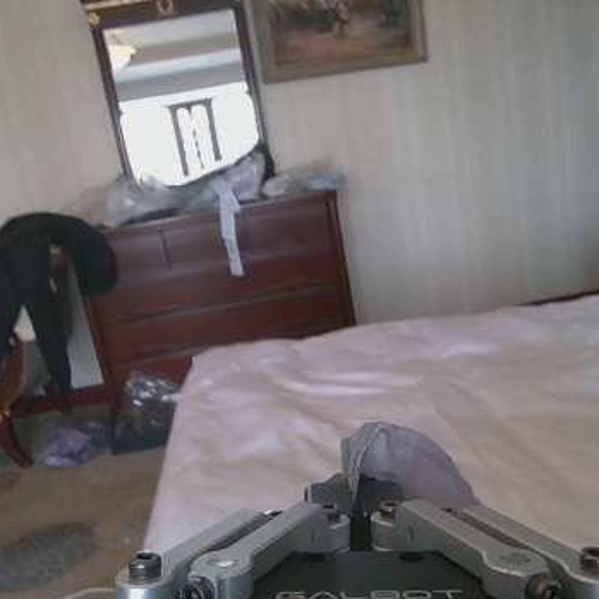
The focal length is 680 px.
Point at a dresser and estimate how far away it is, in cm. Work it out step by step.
Location: (225, 278)
Edge pixels: (91, 323), (347, 275)
Apparent size = √((347 − 91)² + (323 − 275)²) = 260 px
Real size ≈ 115.5 cm
Depth = focal length × real size ÷ apparent size = 680 × 115.5 ÷ 260 = 302.1 cm
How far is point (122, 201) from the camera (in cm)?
290.3
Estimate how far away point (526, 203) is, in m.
3.528
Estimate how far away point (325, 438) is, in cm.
101.9
